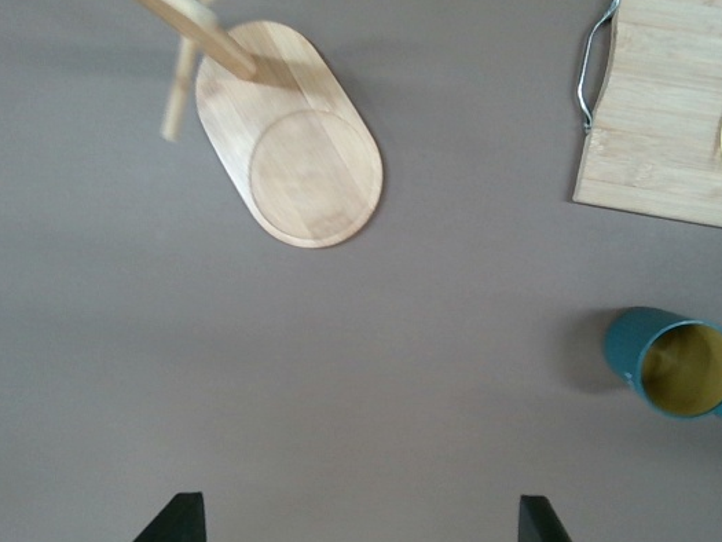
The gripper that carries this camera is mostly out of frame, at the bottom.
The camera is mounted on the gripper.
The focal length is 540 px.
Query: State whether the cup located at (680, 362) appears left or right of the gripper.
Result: right
